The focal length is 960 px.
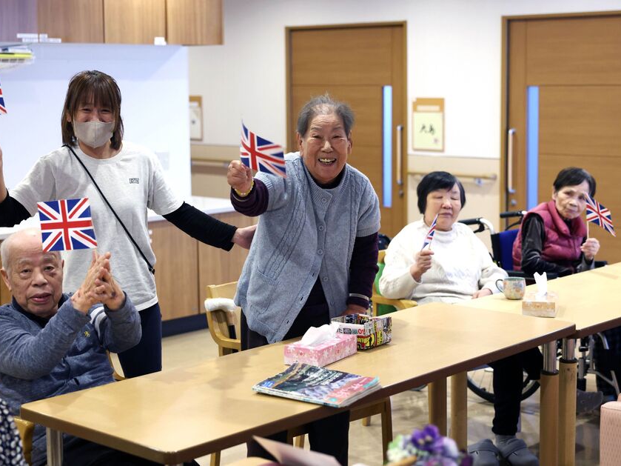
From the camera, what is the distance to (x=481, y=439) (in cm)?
410

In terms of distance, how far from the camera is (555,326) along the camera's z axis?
10.6 ft

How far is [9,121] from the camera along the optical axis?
5677 mm

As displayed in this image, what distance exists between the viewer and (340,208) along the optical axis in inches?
123

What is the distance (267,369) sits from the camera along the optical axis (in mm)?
2771

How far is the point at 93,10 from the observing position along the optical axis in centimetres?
564

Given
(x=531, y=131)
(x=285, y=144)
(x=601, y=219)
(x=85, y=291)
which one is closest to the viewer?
(x=85, y=291)

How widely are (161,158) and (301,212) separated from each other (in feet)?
11.8

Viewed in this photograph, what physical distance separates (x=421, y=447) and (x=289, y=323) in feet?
4.65

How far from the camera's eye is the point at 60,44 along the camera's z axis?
5851mm

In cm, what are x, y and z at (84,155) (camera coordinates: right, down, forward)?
(-73, -25, 307)

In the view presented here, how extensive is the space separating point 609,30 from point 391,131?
77.7 inches

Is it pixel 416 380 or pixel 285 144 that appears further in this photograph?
pixel 285 144

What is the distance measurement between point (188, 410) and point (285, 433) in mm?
509

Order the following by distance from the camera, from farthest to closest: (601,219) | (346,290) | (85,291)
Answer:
(601,219)
(346,290)
(85,291)

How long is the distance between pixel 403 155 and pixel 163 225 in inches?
108

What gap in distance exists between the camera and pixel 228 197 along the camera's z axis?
29.0ft

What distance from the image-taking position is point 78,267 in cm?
306

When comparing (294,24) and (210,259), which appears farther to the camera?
(294,24)

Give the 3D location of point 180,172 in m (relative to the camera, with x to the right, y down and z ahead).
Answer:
(-0.90, -0.42, 6.62)

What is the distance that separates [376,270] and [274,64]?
5.59m

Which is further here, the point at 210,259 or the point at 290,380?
the point at 210,259

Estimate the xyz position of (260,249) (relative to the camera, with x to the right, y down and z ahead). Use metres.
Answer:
(-0.16, 0.05, 3.07)
